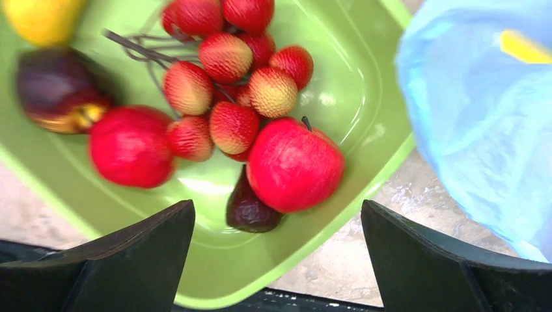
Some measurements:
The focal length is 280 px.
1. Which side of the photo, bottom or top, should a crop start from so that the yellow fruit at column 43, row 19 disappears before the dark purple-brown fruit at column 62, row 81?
top
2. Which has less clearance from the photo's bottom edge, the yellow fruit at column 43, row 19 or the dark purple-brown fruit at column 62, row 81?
the dark purple-brown fruit
